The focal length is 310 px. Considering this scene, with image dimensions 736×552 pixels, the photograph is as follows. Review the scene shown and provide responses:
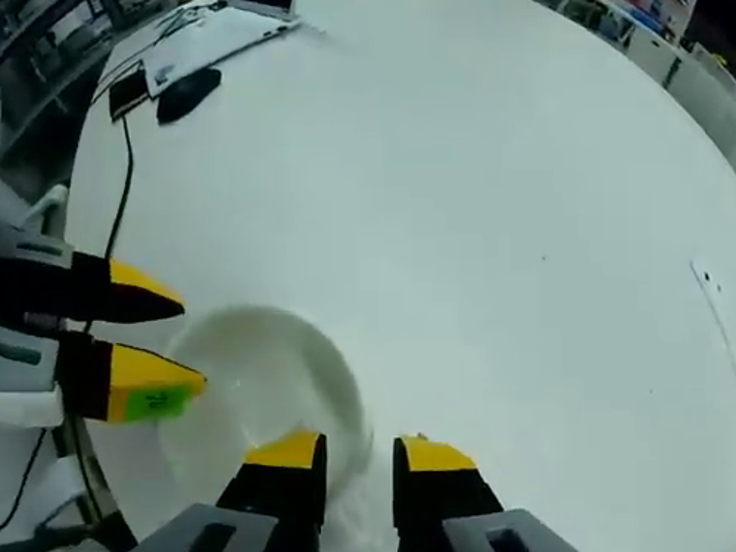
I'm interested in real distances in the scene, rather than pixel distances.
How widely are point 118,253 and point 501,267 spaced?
1.060 ft

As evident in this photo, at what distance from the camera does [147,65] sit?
1.233 feet

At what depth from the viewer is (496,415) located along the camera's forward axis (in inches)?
6.48

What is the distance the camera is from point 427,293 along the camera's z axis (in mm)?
198

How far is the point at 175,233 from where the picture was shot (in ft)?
0.73

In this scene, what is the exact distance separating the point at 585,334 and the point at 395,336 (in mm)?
140

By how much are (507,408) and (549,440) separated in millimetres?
41

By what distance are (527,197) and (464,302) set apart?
0.372ft

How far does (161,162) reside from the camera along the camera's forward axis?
0.861ft

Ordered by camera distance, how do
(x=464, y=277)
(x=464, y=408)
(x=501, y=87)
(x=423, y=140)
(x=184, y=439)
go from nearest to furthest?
(x=184, y=439), (x=464, y=408), (x=464, y=277), (x=423, y=140), (x=501, y=87)

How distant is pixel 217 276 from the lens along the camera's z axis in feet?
0.68

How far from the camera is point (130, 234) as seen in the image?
226 mm

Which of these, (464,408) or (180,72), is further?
(180,72)

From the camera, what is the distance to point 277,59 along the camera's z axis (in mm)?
336

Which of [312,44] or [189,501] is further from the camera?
[312,44]

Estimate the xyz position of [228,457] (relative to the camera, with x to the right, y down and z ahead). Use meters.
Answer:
(-0.073, 0.094, 0.131)

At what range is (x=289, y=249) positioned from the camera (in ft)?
0.70

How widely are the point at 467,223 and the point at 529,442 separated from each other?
0.518 feet

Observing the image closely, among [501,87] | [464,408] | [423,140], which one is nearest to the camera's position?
[464,408]

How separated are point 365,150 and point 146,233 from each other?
8.19 inches

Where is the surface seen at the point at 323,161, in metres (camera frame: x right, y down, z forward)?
(-0.037, -0.096, 0.246)

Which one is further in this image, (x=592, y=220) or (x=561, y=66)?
(x=561, y=66)

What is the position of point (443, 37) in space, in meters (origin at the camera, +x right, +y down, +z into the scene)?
(0.117, -0.362, 0.359)
